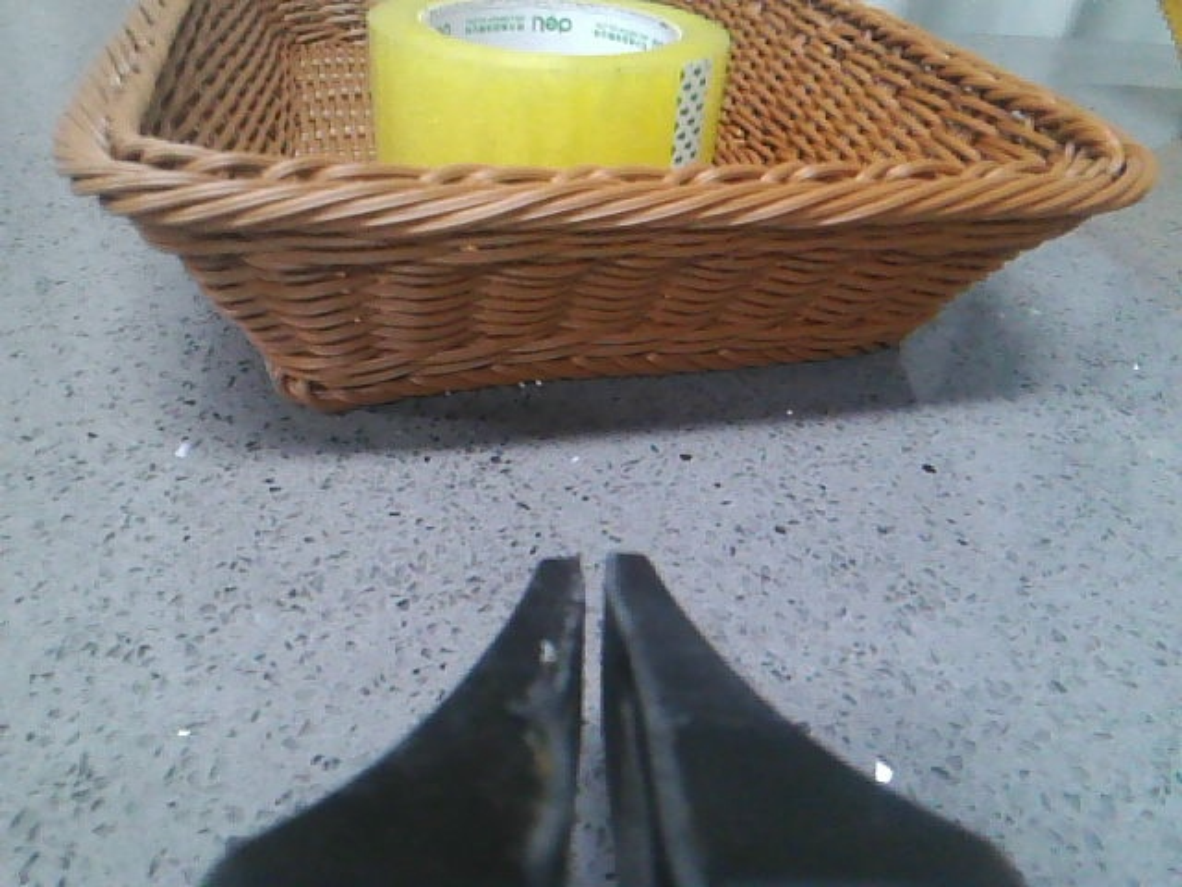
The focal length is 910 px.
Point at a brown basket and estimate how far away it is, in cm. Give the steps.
Position in the image: (610, 278)
Edges: (106, 205), (1127, 205)
Apparent size = 1127 - 106 = 1021 px
Actual size ≈ 21.5 cm
Distance = focal length · actual size / apparent size = 910 · 21.5 / 1021 = 19.2 cm
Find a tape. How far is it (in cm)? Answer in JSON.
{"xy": [547, 84], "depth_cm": 25.1}
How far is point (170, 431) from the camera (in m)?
0.22
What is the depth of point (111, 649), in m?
0.17
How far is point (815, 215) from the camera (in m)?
0.20
